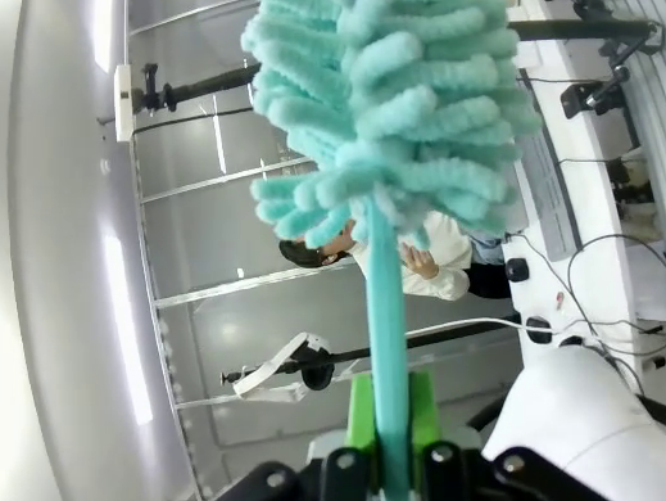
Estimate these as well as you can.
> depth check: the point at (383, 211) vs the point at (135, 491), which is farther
The point at (135, 491) is the more distant one.
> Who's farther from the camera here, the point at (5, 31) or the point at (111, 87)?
Looks like the point at (111, 87).
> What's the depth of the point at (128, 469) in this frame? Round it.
Approximately 2.0 m.
